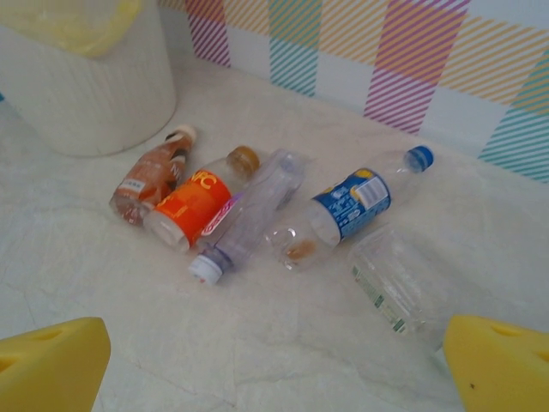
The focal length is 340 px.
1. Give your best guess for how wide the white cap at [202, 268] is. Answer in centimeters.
About 2.1 cm.
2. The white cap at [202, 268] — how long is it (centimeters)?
About 3.2 cm.
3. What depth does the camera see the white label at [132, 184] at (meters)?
About 0.370 m.
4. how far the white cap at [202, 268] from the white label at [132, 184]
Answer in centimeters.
About 12.6 cm.
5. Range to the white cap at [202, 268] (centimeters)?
About 33.0 cm.
